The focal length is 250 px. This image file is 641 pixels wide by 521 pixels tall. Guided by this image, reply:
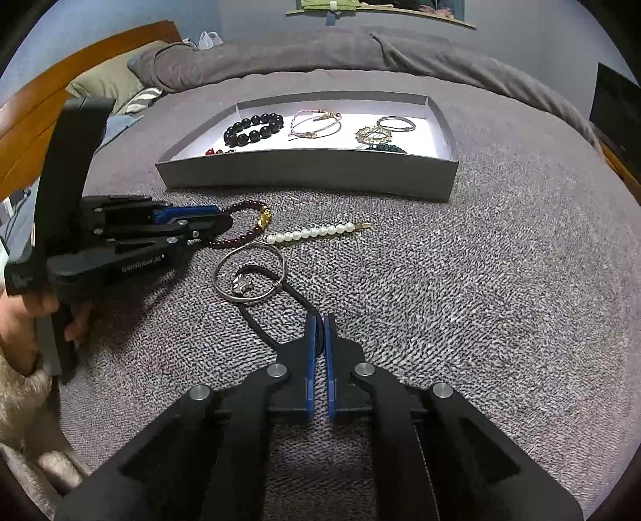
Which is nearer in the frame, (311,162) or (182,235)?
(182,235)

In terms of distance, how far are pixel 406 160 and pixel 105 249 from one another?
0.194 metres

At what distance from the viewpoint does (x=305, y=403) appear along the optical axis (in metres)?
0.067

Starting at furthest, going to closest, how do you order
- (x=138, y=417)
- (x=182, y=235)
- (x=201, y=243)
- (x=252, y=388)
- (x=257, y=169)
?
(x=257, y=169)
(x=201, y=243)
(x=182, y=235)
(x=138, y=417)
(x=252, y=388)

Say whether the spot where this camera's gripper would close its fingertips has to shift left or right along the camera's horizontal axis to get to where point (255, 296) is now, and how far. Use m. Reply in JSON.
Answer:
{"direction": "left", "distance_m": 0.035}

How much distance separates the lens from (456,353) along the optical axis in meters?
0.099

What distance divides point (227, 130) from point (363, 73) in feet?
1.436

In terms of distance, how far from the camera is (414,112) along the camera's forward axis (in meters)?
0.268

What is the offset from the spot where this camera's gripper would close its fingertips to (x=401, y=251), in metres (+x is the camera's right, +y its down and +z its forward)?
(0.049, -0.044, 0.013)

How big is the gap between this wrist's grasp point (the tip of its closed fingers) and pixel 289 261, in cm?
4.6

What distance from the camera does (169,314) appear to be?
129 mm

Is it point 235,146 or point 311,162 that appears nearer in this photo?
point 311,162

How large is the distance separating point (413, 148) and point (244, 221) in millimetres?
181

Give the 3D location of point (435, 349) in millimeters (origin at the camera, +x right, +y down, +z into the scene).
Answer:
(56, 41, 102)

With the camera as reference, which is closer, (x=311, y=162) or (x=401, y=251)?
(x=401, y=251)

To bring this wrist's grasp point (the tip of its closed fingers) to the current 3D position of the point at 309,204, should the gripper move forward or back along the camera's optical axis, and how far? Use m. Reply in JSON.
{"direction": "forward", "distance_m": 0.051}

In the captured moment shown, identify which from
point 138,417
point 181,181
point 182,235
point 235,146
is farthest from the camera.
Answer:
point 235,146

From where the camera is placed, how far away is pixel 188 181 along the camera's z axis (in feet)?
0.731

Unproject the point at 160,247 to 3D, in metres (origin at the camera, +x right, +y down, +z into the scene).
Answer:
(-0.086, -0.009, 0.117)

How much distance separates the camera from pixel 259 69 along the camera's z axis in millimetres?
605

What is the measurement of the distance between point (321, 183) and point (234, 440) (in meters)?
0.179

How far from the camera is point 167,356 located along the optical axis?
113 mm

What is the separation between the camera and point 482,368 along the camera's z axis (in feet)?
0.301

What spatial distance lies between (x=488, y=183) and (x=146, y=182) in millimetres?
407

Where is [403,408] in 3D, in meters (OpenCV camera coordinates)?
(0.025, 0.043, 0.061)

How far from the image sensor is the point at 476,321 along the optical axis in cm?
10.6

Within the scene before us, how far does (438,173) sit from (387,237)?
63mm
